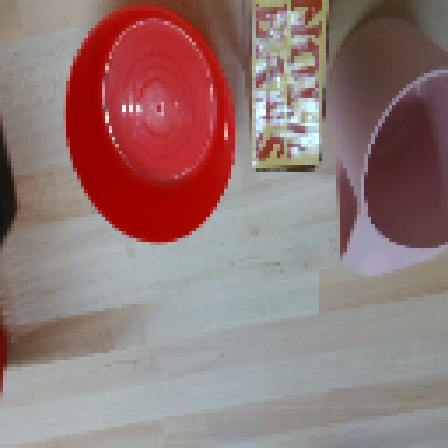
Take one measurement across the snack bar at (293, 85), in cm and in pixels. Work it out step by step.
Actual span ~ 3.3 cm
Endpoints: (253, 85), (323, 85)
Apparent span = 323 - 253 = 70 px
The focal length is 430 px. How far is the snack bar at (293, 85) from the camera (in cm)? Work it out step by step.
Distance from the camera = focal length * actual span / apparent span = 430 * 3.3 / 70 = 20.3 cm
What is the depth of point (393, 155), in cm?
31.8
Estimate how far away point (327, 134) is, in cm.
33.9
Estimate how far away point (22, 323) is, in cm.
40.2
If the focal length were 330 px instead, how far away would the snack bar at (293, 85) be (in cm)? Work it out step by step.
Distance from the camera = focal length * actual span / apparent span = 330 * 3.3 / 70 = 15.6 cm
